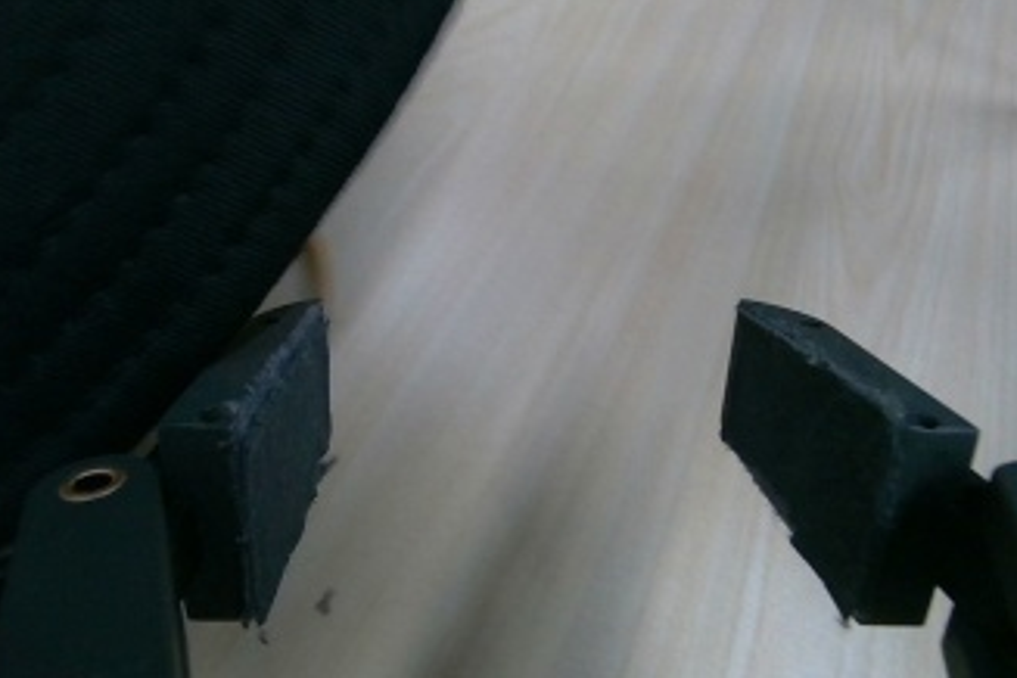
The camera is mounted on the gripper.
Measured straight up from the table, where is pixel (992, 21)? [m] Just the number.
0.000
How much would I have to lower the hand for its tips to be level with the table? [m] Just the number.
0.080
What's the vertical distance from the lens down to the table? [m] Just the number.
0.174
